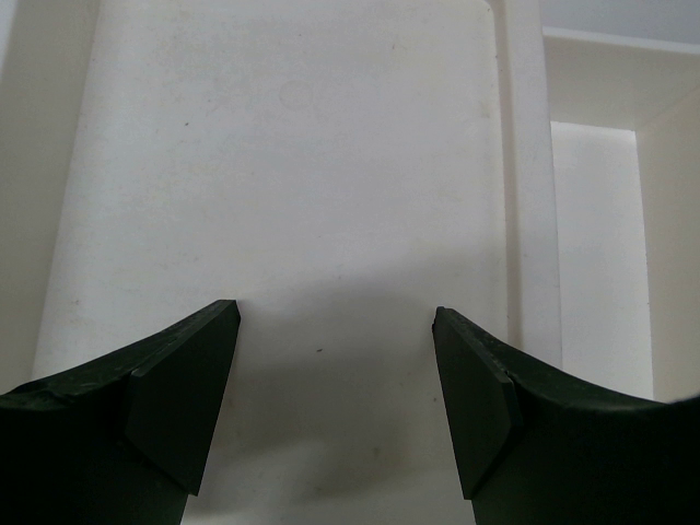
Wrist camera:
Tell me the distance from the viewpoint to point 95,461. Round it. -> ~7 cm
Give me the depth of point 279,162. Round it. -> ~16 cm
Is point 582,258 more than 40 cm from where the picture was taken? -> no
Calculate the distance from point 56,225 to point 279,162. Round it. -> ~8 cm
